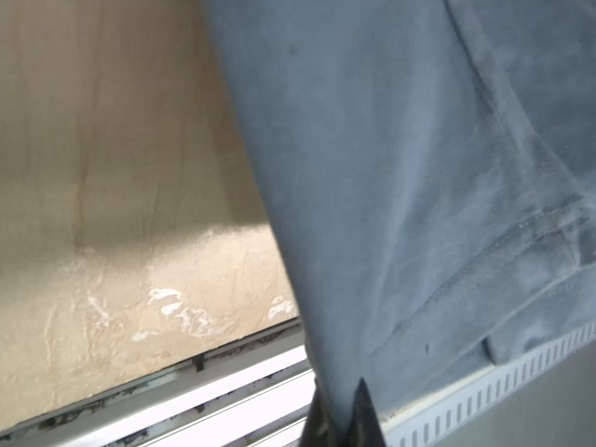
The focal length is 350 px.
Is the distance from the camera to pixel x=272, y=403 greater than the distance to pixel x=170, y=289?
yes
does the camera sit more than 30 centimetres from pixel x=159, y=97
no
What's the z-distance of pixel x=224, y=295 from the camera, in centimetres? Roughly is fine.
17 centimetres
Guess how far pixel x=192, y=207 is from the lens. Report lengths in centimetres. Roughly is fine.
15 centimetres
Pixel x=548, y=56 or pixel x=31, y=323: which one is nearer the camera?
pixel x=548, y=56
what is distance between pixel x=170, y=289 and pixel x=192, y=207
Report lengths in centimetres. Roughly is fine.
4 centimetres
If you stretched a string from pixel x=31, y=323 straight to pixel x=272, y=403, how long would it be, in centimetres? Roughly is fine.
12 centimetres
